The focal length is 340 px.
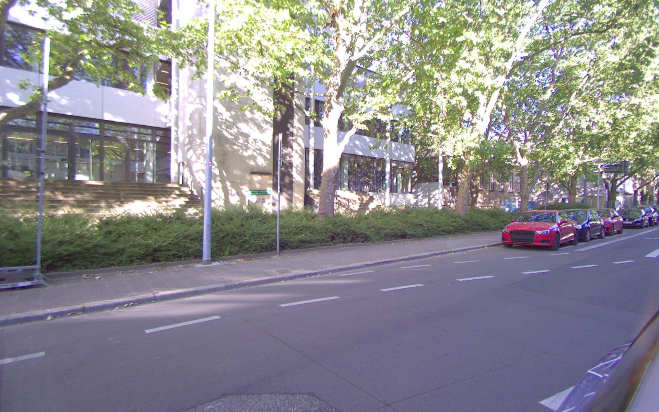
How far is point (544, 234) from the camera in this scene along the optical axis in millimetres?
11912

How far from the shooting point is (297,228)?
1041cm

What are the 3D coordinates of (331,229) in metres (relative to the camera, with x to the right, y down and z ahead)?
(0.20, 0.83, 10.75)

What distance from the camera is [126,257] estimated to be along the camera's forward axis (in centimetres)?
719

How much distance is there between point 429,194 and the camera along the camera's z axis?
43.8 metres

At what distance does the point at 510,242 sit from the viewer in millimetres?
13035

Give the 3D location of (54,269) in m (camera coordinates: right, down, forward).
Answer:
(-5.16, 1.23, 6.49)

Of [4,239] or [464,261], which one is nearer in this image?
[4,239]

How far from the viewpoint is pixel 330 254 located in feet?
31.2

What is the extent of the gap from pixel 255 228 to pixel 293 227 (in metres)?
1.24

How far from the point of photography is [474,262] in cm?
913

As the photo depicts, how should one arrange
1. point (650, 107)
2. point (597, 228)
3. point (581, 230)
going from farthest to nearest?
point (650, 107) > point (597, 228) > point (581, 230)

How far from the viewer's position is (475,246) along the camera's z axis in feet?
41.1

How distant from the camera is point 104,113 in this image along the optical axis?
57.9 feet

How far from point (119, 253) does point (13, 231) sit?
185 cm

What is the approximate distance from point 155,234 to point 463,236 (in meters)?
12.3

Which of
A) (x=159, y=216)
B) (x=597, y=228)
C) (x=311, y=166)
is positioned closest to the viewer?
(x=159, y=216)

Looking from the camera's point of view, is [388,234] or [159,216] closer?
[159,216]

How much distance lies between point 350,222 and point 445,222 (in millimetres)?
6113

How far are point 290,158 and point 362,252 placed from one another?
10341mm

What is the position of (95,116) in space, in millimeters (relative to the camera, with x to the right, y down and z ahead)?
(-11749, -4230, 17416)

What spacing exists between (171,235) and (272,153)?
11.0 meters
